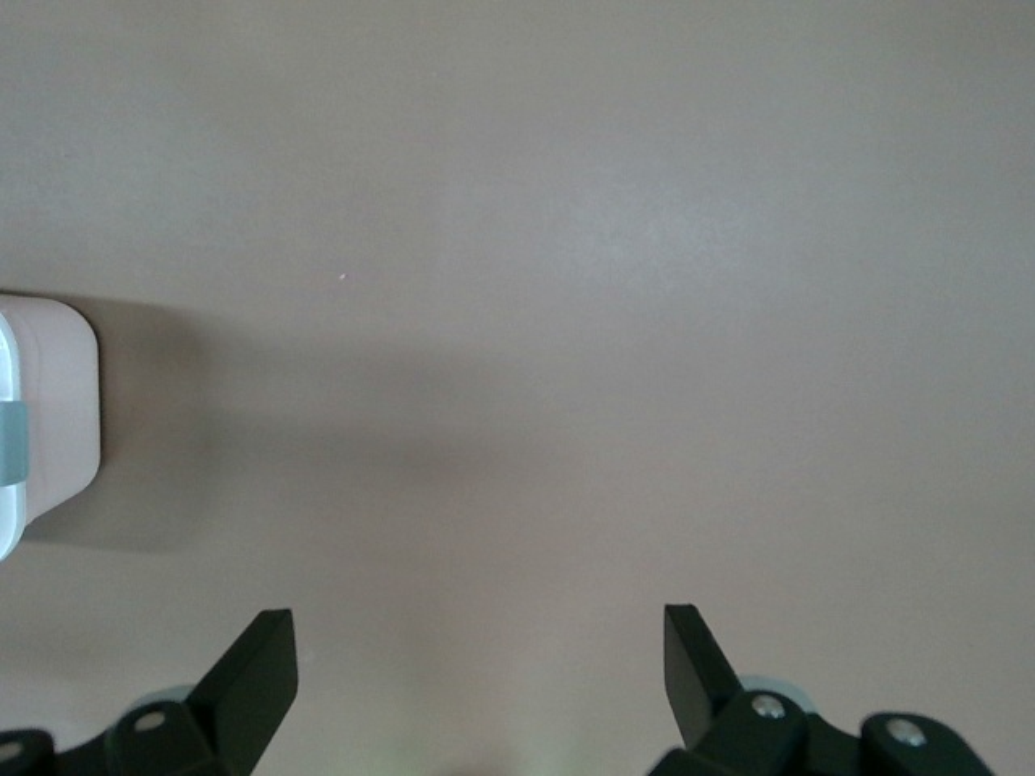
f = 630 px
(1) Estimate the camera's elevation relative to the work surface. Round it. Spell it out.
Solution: sixty centimetres
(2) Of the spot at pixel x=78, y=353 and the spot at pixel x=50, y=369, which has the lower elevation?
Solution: the spot at pixel x=78, y=353
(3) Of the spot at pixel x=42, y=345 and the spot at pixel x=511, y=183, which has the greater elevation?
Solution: the spot at pixel x=42, y=345
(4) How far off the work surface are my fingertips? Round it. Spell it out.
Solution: forty-five centimetres
